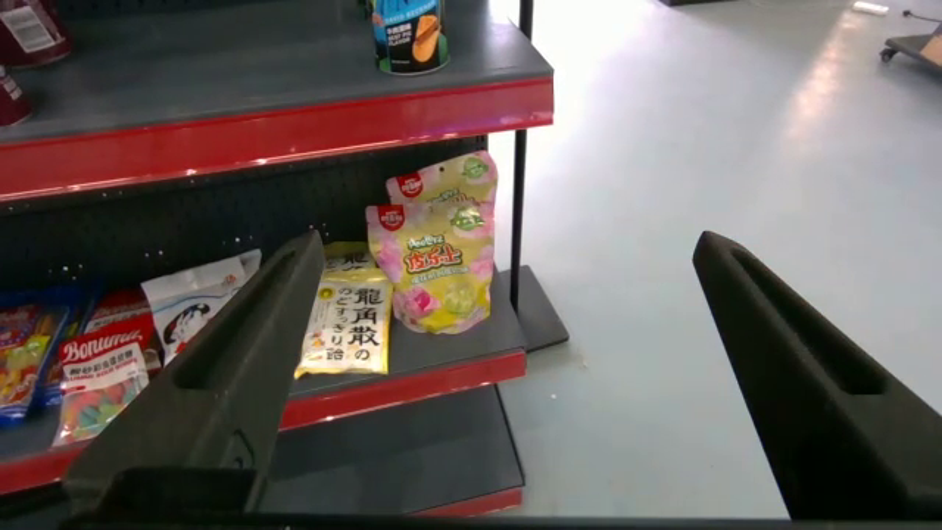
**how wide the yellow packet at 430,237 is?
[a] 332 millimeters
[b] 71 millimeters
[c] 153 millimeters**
c

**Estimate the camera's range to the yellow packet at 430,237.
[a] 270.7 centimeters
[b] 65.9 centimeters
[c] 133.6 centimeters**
b

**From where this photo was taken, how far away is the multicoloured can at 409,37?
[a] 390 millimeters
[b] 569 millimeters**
a

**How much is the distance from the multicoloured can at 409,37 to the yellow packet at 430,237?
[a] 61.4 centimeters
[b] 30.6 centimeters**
b

